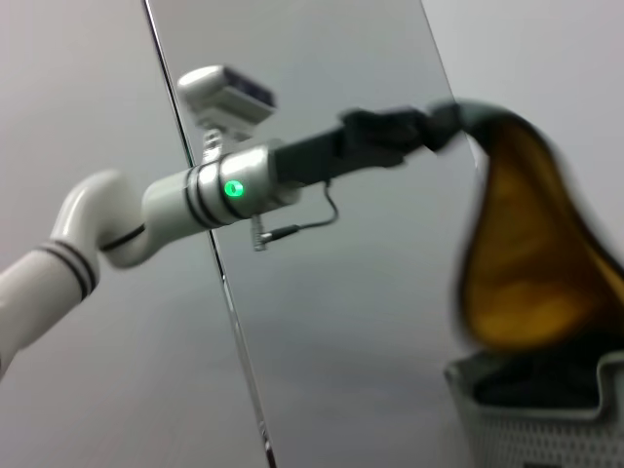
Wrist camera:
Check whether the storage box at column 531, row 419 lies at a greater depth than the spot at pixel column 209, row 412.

No

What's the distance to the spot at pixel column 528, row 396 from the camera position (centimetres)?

About 46.4 cm.

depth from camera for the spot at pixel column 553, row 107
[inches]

I'd say 28.8 in.

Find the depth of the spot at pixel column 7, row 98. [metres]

Around 0.746 m.

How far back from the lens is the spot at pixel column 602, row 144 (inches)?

Depth: 26.6 in.

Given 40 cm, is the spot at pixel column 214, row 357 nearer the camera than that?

No

